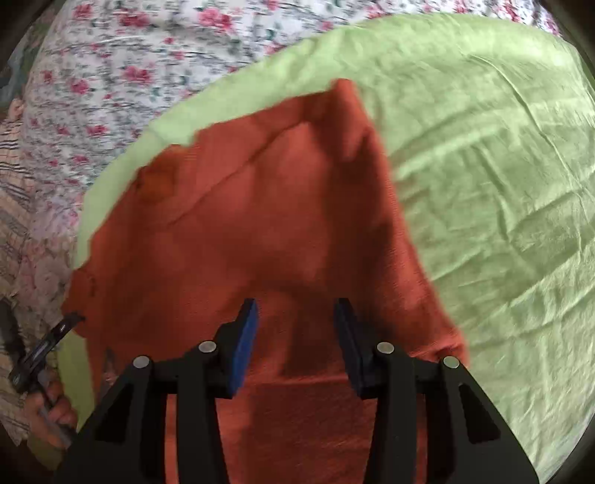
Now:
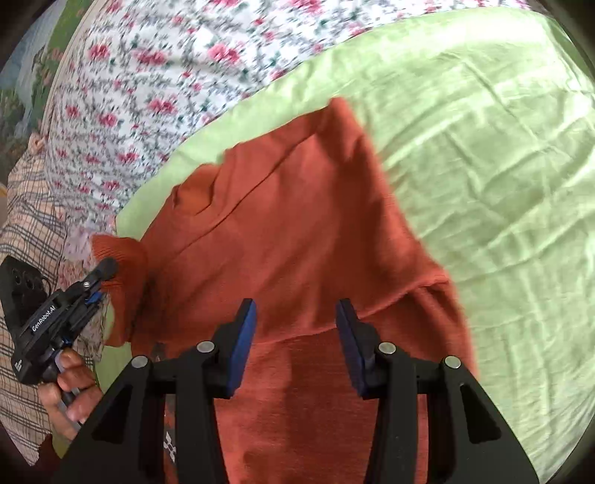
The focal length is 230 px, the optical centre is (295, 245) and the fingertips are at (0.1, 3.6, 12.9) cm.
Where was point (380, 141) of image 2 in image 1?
[393, 142]
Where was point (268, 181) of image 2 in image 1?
[242, 173]
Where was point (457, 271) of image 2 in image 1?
[472, 332]
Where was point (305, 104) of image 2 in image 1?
[301, 84]
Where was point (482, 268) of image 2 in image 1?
[500, 331]
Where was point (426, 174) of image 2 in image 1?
[447, 196]
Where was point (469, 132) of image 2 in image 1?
[502, 152]
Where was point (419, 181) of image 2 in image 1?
[438, 204]
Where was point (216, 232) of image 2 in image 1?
[175, 228]
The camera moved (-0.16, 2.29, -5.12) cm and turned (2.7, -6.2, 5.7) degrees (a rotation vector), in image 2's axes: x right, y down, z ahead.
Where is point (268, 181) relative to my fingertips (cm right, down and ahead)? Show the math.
Same point in image 1: (242, 173)
Lens distortion: small
Without the rotation = (242, 173) rotated by (-2.7, 6.2, -5.7) degrees = (262, 190)
Shift in y = 190 - 181 = 9 px, too small to triangulate
Estimated depth ~ 25.3 cm
Right of the camera ~ -3.1 cm
Down from the camera ~ -7.3 cm
Offset = (right, down, depth) - fingertips = (-3.1, -7.3, 25.3) - (0.1, 3.6, 12.9) = (-3.2, -10.9, 12.4) cm
If I closed now, would that point be between the fingertips? no
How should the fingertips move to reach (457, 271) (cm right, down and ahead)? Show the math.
Same point in image 1: (472, 332)
Lens distortion: too large to triangulate
Estimated depth ~ 13.2 cm
Right of the camera ~ 11.4 cm
Down from the camera ~ 1.8 cm
Offset = (right, down, depth) - fingertips = (11.4, 1.8, 13.2) - (0.1, 3.6, 12.9) = (11.3, -1.8, 0.3) cm
If I closed now, would that point be between the fingertips? no
